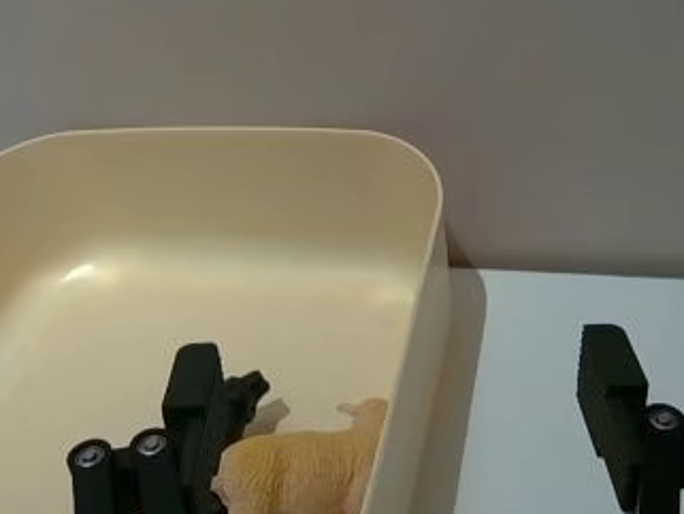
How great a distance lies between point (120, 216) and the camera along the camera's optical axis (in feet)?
1.45

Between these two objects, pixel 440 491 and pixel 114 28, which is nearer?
pixel 440 491

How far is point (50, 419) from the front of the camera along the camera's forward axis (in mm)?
401

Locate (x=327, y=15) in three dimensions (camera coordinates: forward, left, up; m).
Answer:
(0.324, 0.006, 0.095)

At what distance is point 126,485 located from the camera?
0.15 meters

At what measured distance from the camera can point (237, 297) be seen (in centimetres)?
42.5

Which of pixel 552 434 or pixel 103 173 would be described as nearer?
pixel 552 434

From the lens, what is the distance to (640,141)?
0.33 meters

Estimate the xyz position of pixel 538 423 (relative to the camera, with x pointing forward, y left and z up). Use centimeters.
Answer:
(34.5, -8.0, -6.7)

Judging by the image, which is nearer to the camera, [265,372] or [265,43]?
[265,43]

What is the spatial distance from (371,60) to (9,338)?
23.8 cm

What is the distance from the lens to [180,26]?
34.8cm

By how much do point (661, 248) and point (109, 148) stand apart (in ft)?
0.87

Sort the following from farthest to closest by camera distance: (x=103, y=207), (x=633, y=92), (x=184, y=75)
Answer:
(x=103, y=207) → (x=184, y=75) → (x=633, y=92)

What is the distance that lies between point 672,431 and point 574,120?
205 millimetres

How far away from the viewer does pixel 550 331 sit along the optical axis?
0.37 meters

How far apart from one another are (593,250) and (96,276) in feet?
0.84

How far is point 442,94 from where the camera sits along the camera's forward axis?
1.115 feet

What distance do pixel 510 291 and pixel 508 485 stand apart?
0.323 ft

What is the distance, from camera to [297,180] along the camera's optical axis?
39.3 cm

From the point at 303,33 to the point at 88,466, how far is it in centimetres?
22.4

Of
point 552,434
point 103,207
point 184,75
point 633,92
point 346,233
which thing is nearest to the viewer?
point 633,92

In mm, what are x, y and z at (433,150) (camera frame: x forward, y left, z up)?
(366, -40, 47)
